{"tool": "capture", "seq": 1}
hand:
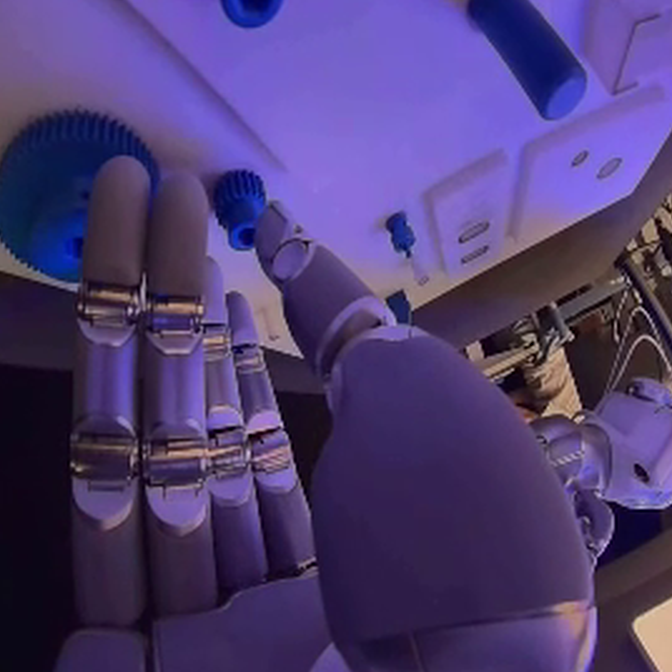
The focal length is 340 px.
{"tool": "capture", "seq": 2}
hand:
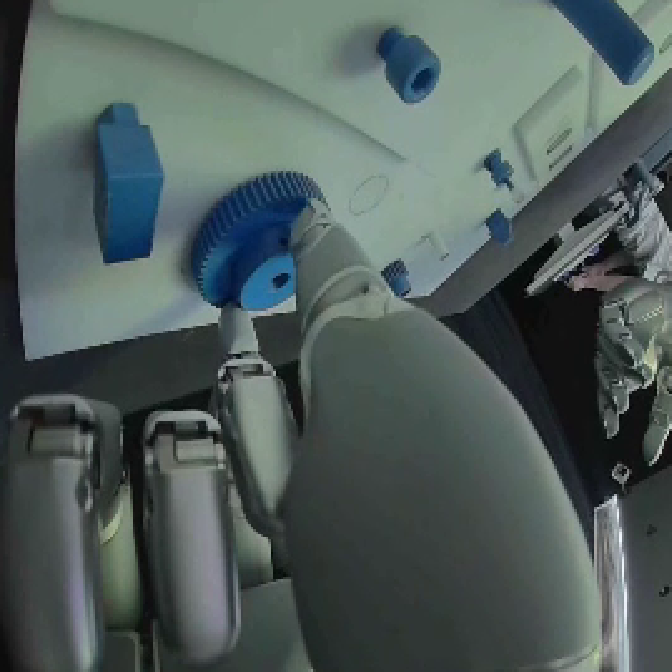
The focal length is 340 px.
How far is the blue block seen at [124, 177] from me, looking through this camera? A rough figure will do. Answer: about 56 mm
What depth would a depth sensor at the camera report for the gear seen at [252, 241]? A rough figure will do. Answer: about 124 mm
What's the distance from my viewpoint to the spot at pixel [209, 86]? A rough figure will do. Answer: about 76 mm
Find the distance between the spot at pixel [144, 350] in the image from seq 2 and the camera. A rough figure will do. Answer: about 162 mm
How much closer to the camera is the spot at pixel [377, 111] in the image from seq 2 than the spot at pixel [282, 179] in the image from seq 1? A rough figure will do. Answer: 33 mm
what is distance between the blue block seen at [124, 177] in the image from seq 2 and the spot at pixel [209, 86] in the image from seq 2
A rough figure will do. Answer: about 35 mm
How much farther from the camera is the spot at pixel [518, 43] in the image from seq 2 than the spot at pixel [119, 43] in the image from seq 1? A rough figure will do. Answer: 43 mm
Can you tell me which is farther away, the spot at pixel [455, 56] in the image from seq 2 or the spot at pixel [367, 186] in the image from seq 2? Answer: the spot at pixel [367, 186] in the image from seq 2
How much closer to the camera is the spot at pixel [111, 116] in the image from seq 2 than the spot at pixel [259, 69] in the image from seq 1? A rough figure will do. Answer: 22 mm
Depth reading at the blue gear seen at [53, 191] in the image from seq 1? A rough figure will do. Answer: about 77 mm
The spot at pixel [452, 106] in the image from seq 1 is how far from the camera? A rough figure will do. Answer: about 126 mm
